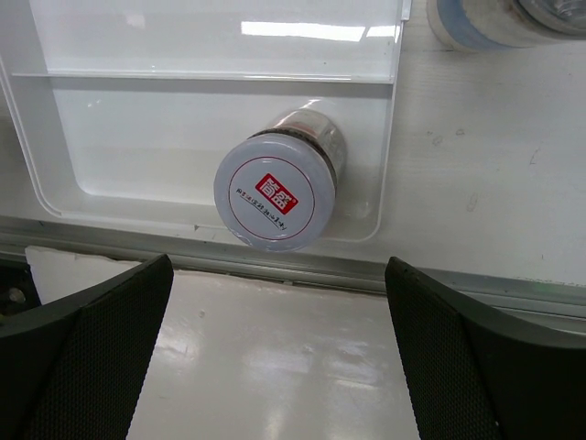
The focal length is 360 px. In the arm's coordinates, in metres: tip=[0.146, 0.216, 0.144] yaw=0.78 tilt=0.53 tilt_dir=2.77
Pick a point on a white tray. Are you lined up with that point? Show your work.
White tray: at (131, 93)
Where the gripper would land: (297, 230)
Gap right in the picture: about -0.151 m
Gap up in the picture: about 0.058 m
Picture right, in the arm's axes = (cos(yaw), sin(yaw)) = (cos(0.78), sin(0.78)) = (0.711, 0.703)
Picture up, in the arm's axes = (-sin(yaw), cos(yaw)) = (-0.703, 0.711)
Move = gap right * picture right + gap up * picture up = -0.151 * (0.711, 0.703) + 0.058 * (-0.703, 0.711) = (-0.148, -0.065) m
New position = tip + move = (0.146, 0.216) + (-0.148, -0.065) = (-0.002, 0.151) m
Length of the move = sqrt((-0.148)^2 + (-0.065)^2) = 0.162 m
Lined up (within 0.02 m)? 0.162 >= 0.02, so no
